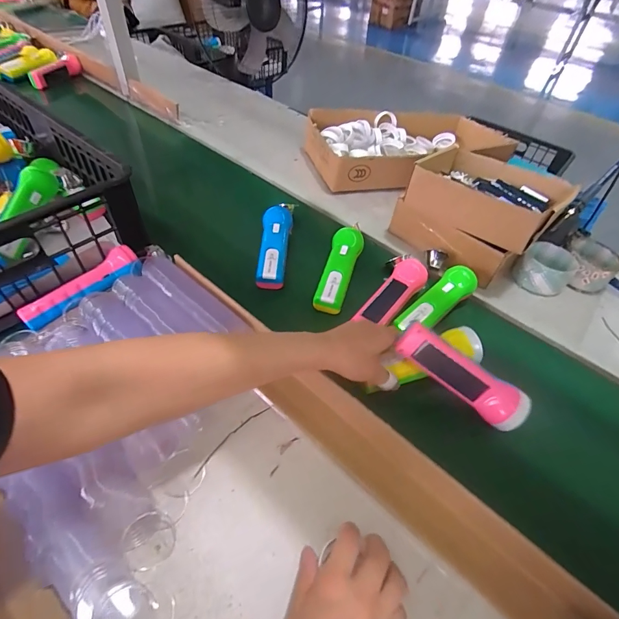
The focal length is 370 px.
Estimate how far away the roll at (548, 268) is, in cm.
62.5
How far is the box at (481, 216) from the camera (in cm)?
64.0
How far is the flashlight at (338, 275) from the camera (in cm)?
58.9
